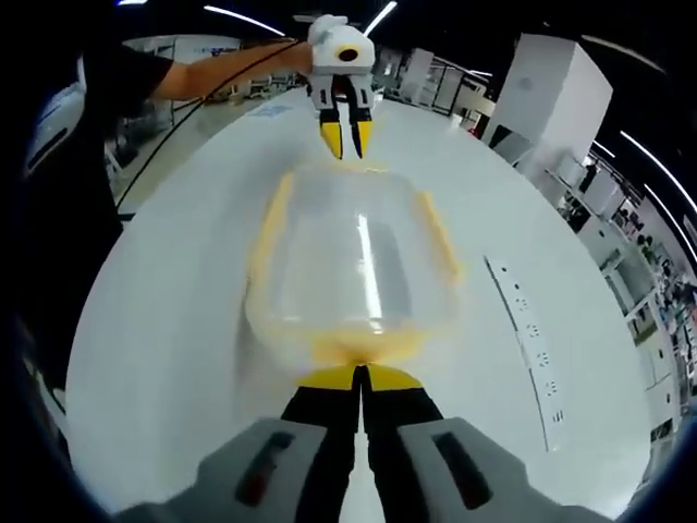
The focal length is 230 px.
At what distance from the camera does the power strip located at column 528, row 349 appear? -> Roughly 21.8 centimetres.
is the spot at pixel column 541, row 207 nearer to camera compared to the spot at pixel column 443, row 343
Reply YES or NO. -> NO
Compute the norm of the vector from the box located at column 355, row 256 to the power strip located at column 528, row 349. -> 24.9 centimetres or so.
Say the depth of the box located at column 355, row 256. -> It's about 26.3 centimetres away.
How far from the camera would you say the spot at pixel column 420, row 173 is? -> Looks like 46.6 centimetres.
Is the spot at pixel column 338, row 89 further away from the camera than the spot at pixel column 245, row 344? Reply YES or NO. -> YES
